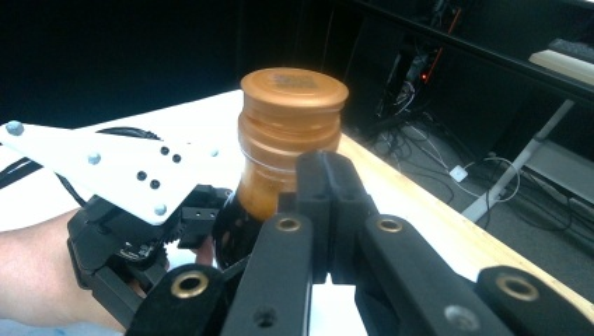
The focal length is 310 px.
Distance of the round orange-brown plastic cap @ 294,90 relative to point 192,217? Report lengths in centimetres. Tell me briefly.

Roughly 12.0 centimeters in a straight line.

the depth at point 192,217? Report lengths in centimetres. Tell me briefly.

It's 19.1 centimeters away.

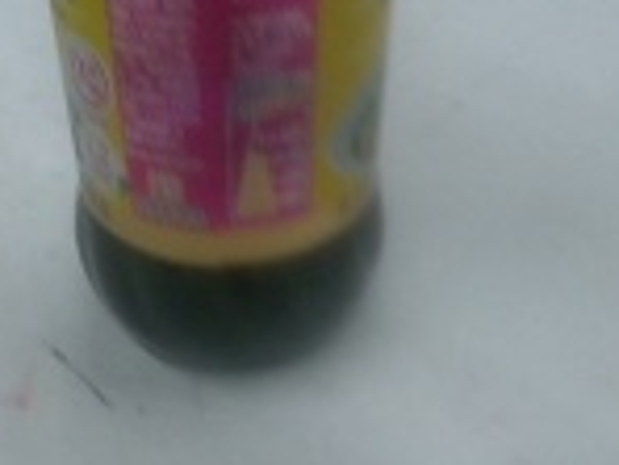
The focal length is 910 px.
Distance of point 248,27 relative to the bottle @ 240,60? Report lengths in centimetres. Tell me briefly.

Roughly 0.6 centimeters in a straight line.

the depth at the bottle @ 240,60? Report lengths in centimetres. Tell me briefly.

It's 13.9 centimeters away.

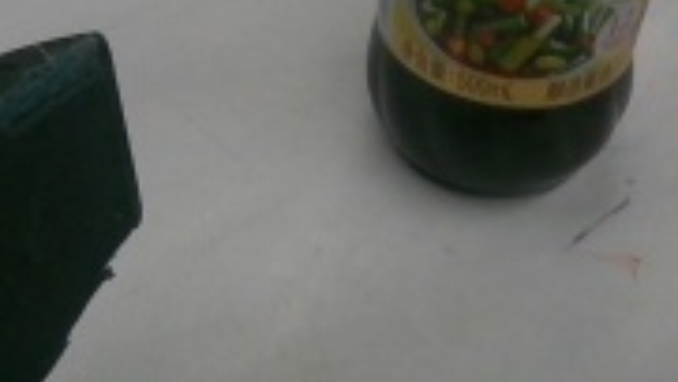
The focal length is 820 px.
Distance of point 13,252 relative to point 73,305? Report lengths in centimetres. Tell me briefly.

Roughly 1.0 centimeters in a straight line.

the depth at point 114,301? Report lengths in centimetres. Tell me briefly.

It's 22.2 centimeters away.

